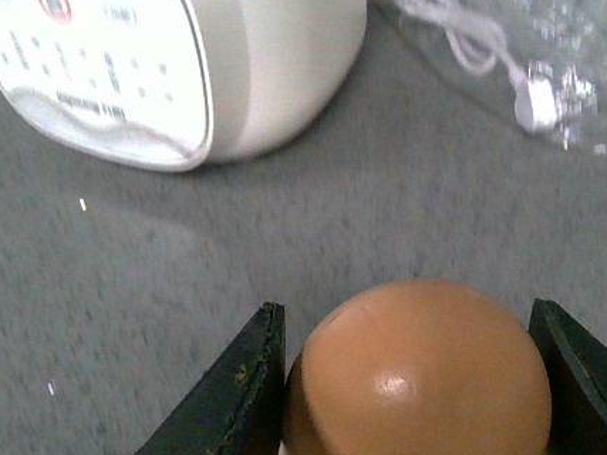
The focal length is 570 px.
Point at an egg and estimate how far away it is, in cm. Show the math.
Location: (415, 425)
Opposite edges: (286, 401), (549, 405)
Size in pixels = sqrt((549 - 286)^2 + (405 - 401)^2) = 263 px
Physical size: about 3.9 cm
Distance from the camera = focal length * physical size / size in pixels = 570 * 3.9 / 263 = 8.5 cm
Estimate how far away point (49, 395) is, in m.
0.241
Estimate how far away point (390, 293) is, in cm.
9.1
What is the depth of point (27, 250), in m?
0.299
